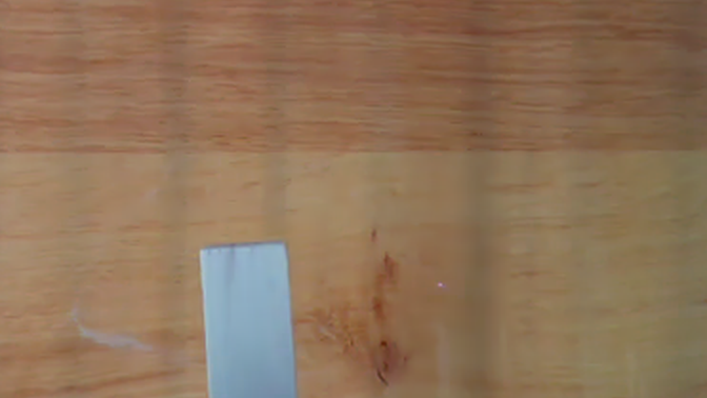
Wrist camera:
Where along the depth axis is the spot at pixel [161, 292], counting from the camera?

Looks like 32.9cm.

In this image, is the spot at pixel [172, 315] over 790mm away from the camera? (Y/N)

N

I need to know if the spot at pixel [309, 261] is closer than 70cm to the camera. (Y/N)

Y

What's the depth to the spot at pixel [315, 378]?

That's 33.7cm.

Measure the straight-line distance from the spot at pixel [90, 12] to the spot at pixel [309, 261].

About 12.8cm, straight-line.

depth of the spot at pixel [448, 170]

34.1cm.

